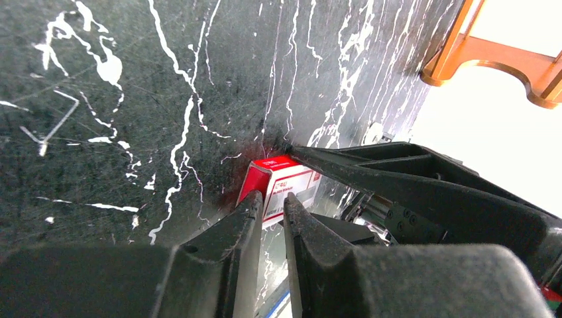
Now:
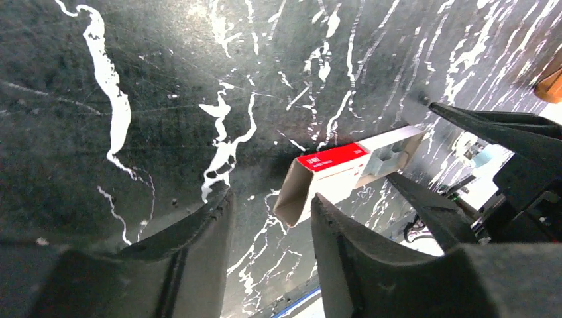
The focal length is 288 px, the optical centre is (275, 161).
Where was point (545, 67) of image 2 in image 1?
[425, 53]
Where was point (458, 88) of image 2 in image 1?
[355, 79]
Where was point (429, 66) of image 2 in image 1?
[313, 52]
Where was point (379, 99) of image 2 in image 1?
[252, 106]
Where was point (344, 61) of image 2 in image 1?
[155, 47]
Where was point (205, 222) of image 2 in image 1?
on the gripper
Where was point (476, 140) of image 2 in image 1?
[382, 133]
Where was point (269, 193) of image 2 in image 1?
hidden
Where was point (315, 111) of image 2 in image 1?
[126, 144]
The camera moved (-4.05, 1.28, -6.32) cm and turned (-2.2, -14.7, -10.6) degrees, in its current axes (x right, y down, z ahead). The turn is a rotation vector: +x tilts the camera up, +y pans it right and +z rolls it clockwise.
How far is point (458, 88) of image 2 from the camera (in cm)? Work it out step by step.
Same point in image 1: (355, 79)
Lens distortion: small
Without the rotation = (355, 79) rotated by (2.2, 14.7, 10.6) degrees = (462, 82)
Parallax in y = 82 - 88 = -6 px, too small to triangulate
Depth by eye ~ 25.0 cm
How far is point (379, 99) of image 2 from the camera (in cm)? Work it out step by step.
Same point in image 1: (252, 106)
Lens distortion: small
Without the rotation = (252, 106) rotated by (2.2, 14.7, 10.6) degrees = (338, 97)
Parallax in x = 338 - 379 = -41 px
Pixels from centre = 338 - 275 = 63 px
Depth = (focal length * move right - pixels from centre * move ahead) / parallax = (288 * (-4.05) - 63 * (-6.32)) / (-41) = (-1166.4 - (-398.16)) / (-41) = -768.24 / (-41) = 18.7 cm
